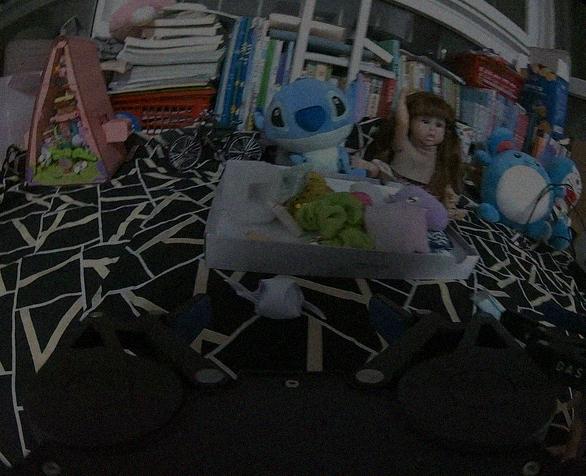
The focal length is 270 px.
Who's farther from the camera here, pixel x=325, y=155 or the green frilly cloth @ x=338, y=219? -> pixel x=325, y=155
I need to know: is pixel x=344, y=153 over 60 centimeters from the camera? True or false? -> false
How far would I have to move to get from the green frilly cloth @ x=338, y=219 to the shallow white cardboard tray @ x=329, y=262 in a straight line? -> 5.0 centimeters
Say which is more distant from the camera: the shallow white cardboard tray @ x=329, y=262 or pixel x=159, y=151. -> pixel x=159, y=151
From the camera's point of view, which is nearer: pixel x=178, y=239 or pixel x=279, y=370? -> pixel x=279, y=370
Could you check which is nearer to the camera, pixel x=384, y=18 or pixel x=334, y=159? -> pixel x=334, y=159
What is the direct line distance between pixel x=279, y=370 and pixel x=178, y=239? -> 16.6 centimeters
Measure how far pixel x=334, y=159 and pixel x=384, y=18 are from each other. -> 61.6 centimeters
